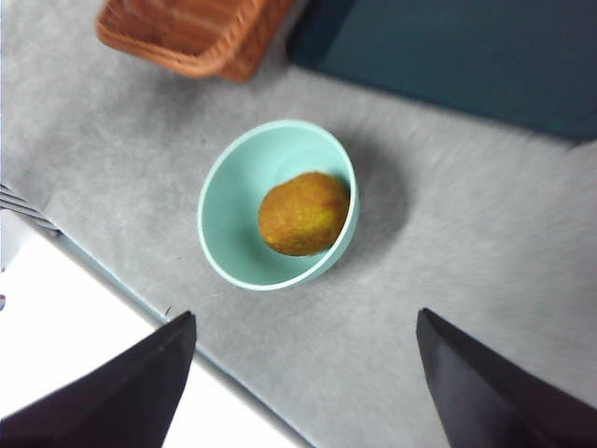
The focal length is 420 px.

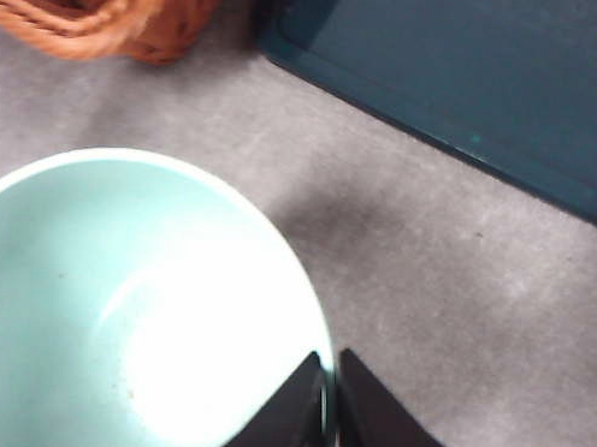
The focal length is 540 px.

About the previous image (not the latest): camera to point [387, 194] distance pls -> Approximately 312 millimetres.
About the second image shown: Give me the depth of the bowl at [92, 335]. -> The camera is 182 millimetres from the bowl at [92, 335].
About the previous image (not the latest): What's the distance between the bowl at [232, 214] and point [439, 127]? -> Roughly 171 millimetres in a straight line.
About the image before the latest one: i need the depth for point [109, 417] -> 79 millimetres, roughly.
